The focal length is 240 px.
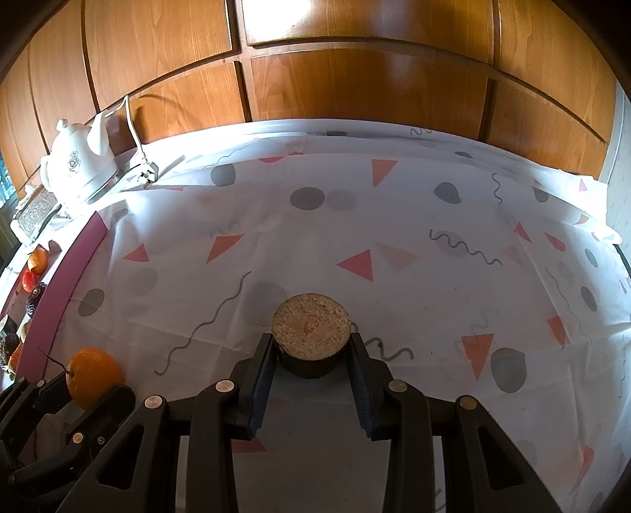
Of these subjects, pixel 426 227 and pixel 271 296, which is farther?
pixel 426 227

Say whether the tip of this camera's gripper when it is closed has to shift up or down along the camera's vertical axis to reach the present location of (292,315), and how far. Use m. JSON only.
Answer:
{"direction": "up", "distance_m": 0.018}

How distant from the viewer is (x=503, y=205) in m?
0.19

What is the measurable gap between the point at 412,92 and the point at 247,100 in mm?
257

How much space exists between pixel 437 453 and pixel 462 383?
39 mm

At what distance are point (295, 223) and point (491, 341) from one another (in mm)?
165

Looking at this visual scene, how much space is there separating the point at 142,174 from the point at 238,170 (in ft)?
0.60

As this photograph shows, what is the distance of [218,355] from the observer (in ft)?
0.40

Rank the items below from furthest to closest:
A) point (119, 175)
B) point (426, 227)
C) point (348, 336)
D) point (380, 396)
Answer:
point (119, 175) → point (426, 227) → point (348, 336) → point (380, 396)

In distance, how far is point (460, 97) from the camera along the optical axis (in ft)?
0.78

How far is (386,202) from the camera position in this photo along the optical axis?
0.20 meters

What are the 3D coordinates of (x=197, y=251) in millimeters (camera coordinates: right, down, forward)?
(-88, -19, 176)

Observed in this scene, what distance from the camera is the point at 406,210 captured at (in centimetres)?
19.6

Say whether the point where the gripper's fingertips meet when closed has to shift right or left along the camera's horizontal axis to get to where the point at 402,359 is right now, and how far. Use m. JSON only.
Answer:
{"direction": "right", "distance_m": 0.047}

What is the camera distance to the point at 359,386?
0.09 metres

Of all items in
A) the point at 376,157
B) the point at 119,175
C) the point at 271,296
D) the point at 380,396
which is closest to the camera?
the point at 380,396

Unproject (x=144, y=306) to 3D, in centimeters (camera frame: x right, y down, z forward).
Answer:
(-11.7, 2.2, 14.2)

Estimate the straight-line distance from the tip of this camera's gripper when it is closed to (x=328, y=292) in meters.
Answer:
0.03

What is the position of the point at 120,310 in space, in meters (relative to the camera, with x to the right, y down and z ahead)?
(-0.142, 0.026, 0.139)

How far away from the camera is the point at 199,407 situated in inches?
2.53

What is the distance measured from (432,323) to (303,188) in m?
0.16

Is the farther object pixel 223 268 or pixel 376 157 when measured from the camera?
pixel 376 157

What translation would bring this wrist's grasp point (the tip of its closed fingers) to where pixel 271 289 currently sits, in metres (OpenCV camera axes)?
(-0.025, -0.028, 0.021)

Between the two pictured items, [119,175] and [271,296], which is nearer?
[271,296]

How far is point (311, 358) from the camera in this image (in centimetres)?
9.6

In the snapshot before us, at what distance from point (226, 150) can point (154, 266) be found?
225mm

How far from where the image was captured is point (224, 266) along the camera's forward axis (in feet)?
0.54
